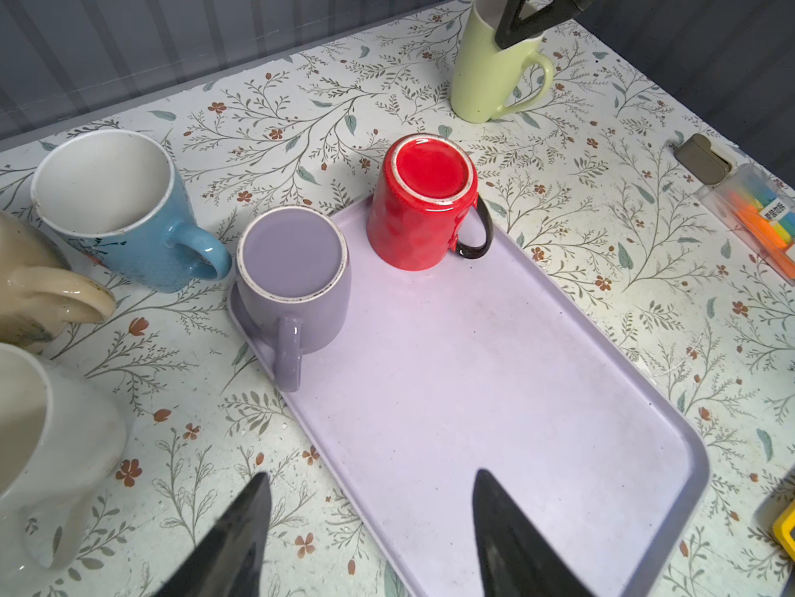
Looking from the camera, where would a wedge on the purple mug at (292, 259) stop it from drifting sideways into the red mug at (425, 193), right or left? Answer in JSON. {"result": "right"}
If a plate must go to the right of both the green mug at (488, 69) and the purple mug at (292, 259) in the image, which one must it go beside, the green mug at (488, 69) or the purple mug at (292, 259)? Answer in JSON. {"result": "the green mug"}
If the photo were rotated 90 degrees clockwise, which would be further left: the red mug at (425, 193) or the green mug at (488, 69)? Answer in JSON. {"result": "the red mug"}
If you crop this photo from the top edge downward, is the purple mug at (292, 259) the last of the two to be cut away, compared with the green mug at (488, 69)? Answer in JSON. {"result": "yes"}
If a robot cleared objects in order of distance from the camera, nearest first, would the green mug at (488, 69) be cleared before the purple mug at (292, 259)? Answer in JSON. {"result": "no"}
